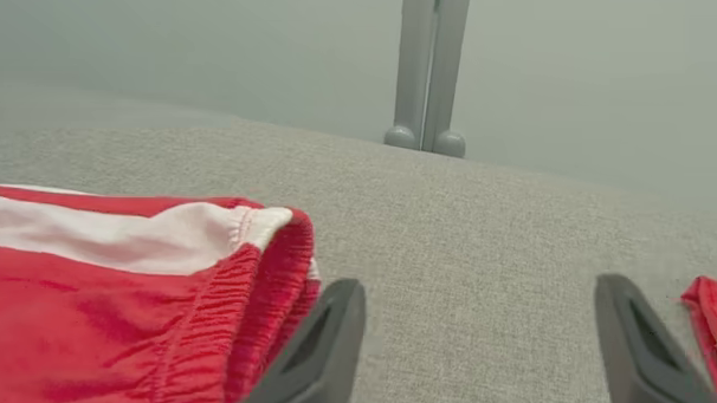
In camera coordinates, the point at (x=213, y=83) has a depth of 75 centimeters.
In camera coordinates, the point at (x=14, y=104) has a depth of 42 centimeters.
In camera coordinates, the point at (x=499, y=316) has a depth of 25 centimeters.
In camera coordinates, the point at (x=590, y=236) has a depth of 32 centimeters.
